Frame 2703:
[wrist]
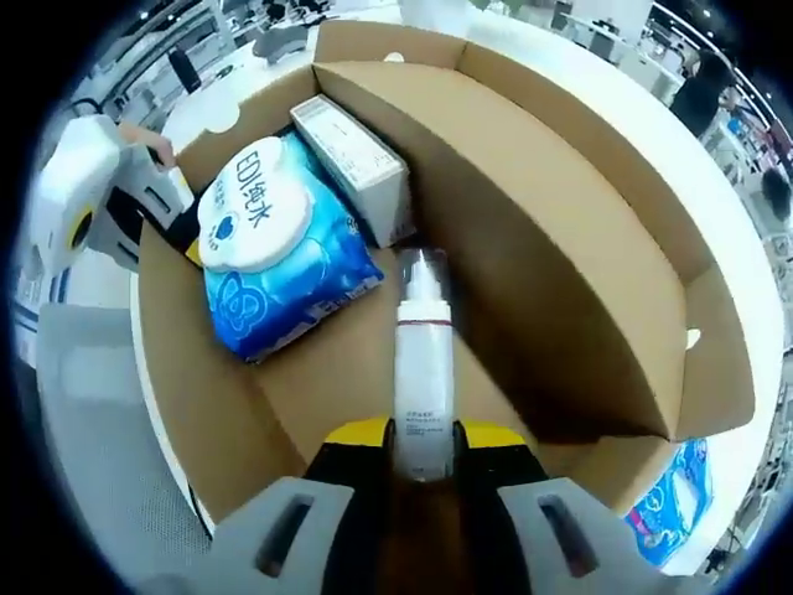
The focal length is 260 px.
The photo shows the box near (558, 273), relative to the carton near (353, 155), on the right.
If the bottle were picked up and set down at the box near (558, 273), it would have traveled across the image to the right.
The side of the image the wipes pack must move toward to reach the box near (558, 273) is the right.
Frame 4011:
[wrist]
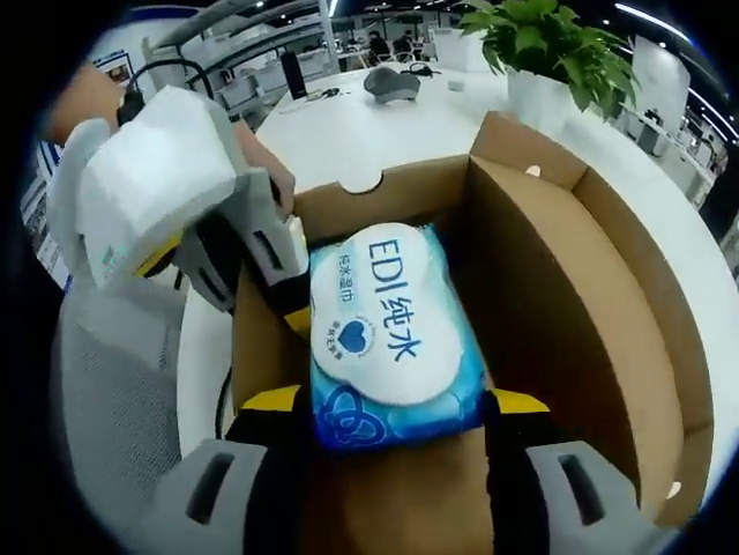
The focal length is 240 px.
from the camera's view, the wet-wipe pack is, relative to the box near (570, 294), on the left.
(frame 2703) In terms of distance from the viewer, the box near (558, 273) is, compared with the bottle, closer.
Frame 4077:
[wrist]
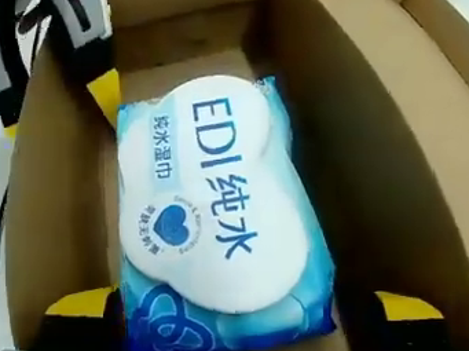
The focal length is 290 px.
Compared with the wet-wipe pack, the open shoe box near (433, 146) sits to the right in the photo.
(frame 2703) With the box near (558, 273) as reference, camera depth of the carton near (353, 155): farther.
